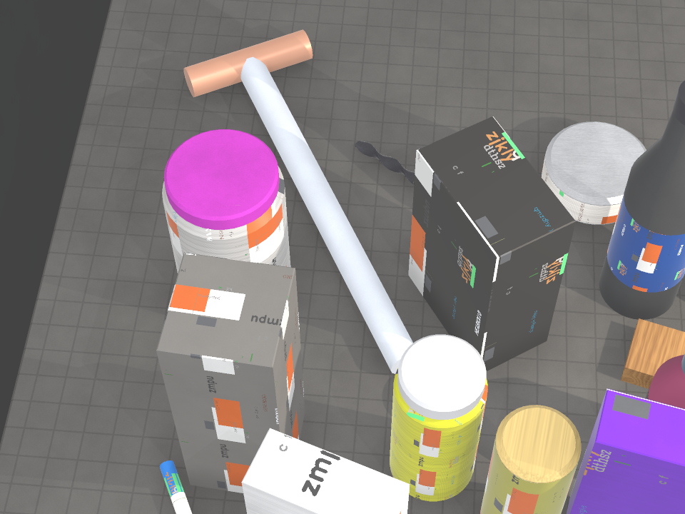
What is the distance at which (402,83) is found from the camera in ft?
3.79

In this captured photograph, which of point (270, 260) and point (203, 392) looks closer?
point (203, 392)

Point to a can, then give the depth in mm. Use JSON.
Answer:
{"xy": [531, 462], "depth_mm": 809}

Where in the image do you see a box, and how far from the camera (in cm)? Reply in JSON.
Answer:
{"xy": [487, 241], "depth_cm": 86.7}

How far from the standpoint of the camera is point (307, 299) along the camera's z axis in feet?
3.39

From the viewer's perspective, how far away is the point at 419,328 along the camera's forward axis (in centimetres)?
101.8

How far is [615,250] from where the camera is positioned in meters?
0.98

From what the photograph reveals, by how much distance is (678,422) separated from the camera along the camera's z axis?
0.79 m

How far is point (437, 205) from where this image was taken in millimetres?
918

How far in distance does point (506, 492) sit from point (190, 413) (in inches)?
8.15

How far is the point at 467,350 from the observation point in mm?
844

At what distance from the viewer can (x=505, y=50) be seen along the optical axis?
1.18m

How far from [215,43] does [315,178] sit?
19.4cm

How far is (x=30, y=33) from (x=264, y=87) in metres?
0.52

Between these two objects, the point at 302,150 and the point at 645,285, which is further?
the point at 302,150

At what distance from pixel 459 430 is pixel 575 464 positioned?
0.253ft

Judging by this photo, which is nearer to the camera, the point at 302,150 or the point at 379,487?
the point at 379,487

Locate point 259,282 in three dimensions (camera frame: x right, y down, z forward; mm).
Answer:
(-51, 15, 808)

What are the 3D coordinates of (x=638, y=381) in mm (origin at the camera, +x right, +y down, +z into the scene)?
(220, 93, 984)
